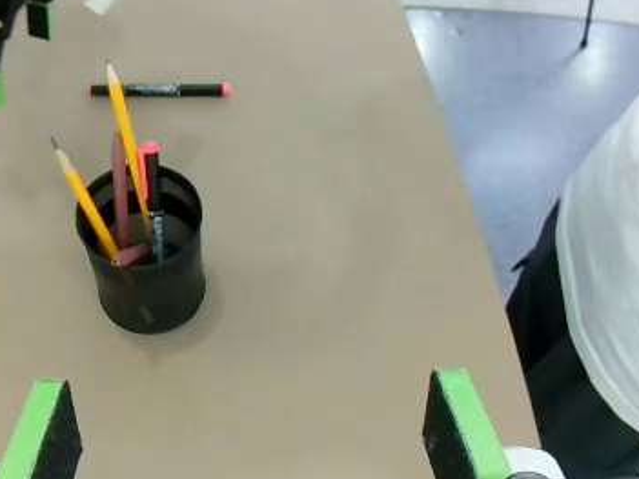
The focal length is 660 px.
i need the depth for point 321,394 Approximately 18.3 inches.
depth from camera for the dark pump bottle This image doesn't seem to have a dark pump bottle in it.
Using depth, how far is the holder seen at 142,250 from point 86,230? About 1.6 inches.
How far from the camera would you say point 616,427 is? Approximately 26.1 inches.
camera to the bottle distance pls This image doesn't seem to have a bottle in it.
